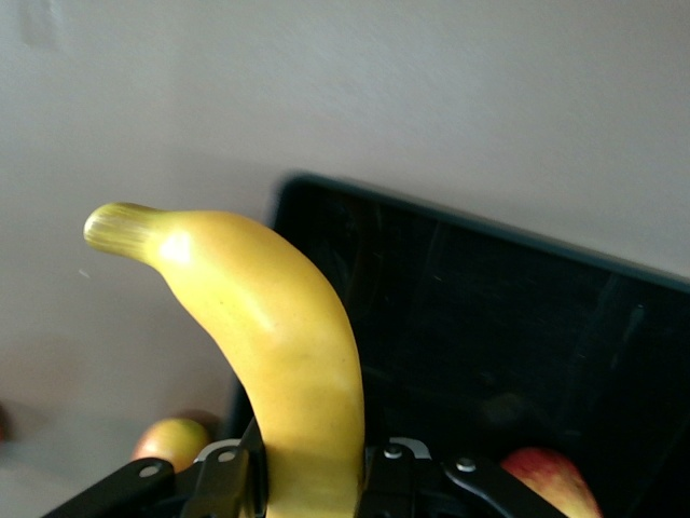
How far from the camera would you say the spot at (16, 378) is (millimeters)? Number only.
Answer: 351
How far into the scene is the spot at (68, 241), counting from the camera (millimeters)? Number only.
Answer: 310
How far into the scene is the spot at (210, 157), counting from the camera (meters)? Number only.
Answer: 0.282
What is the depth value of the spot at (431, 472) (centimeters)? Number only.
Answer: 11.5
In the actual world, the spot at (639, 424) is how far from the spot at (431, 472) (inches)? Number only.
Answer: 11.1
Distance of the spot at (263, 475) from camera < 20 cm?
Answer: Yes
